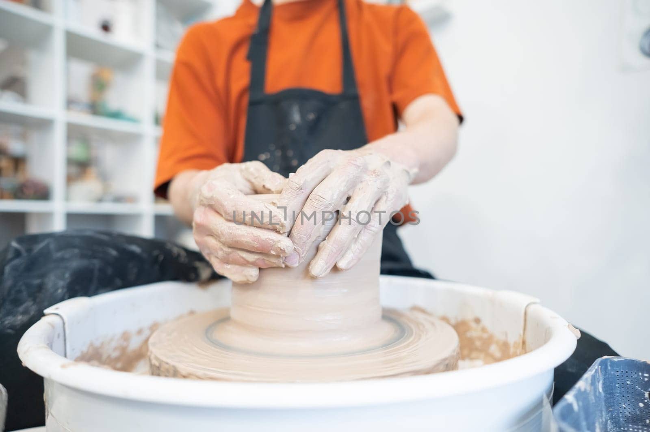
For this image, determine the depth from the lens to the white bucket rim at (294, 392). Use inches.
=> 16.5 inches
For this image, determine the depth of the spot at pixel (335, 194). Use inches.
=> 23.4 inches
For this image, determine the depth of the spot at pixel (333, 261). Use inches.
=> 24.6 inches
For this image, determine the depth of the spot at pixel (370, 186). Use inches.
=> 24.7 inches
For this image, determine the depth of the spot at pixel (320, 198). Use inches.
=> 23.2 inches
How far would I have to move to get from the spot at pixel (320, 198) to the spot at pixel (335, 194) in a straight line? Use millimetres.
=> 21 millimetres
